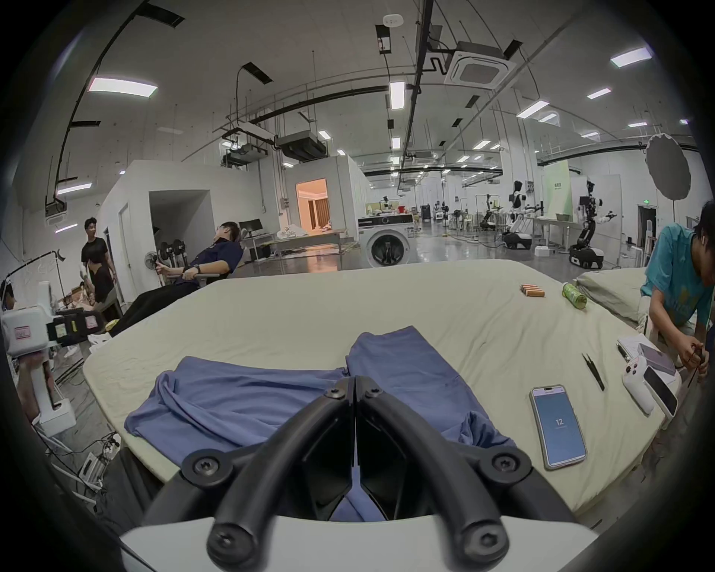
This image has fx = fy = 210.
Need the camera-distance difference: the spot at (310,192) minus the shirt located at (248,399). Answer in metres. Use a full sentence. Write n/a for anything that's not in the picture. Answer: Behind the shirt located at (248,399), at a greater camera distance, sits the spot at (310,192), by 6.75 meters.
